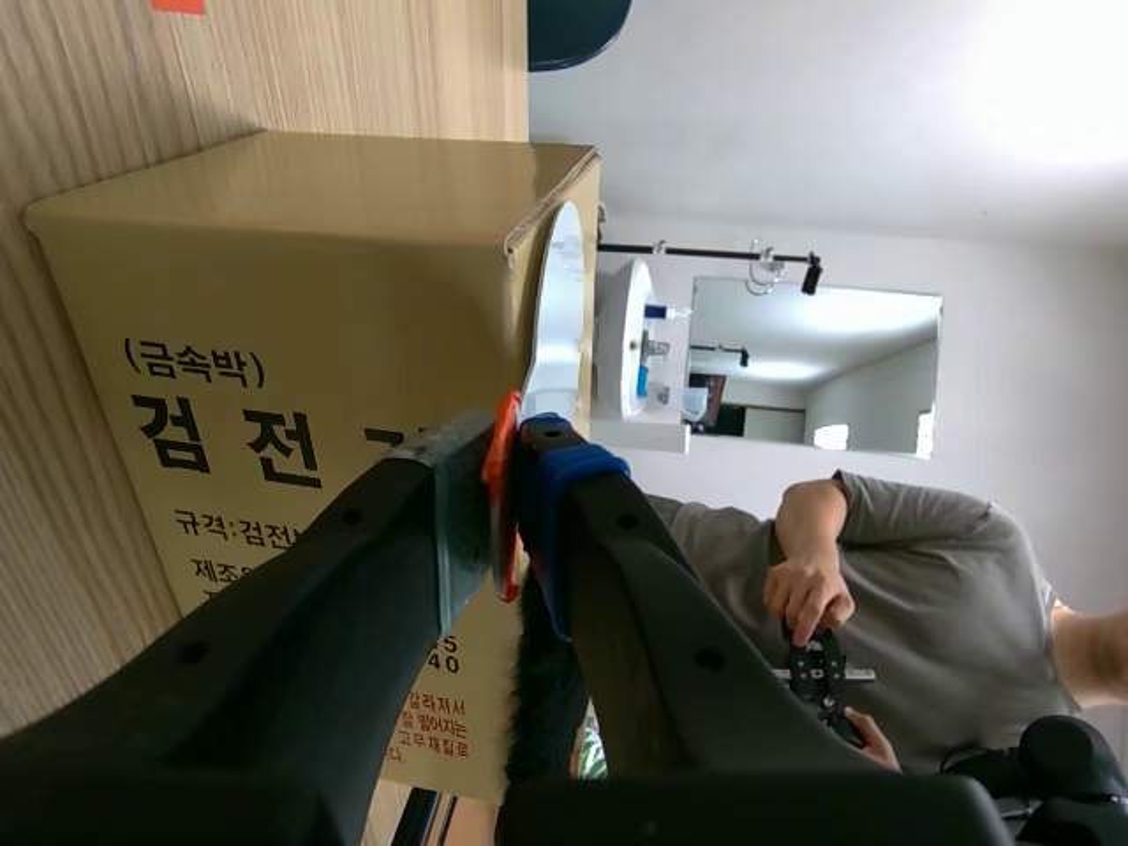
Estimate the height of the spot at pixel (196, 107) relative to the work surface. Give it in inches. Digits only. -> 0.0
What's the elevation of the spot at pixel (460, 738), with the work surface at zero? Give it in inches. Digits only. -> 3.3
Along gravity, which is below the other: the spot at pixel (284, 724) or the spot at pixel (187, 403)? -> spot at pixel (187, 403)
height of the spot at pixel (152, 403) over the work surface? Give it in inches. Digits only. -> 0.7
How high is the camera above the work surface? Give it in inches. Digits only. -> 5.2
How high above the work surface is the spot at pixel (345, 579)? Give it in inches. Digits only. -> 3.9
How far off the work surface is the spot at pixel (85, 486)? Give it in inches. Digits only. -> 0.0
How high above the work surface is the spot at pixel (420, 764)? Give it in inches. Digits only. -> 2.8
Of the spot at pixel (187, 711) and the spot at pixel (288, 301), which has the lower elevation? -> spot at pixel (288, 301)
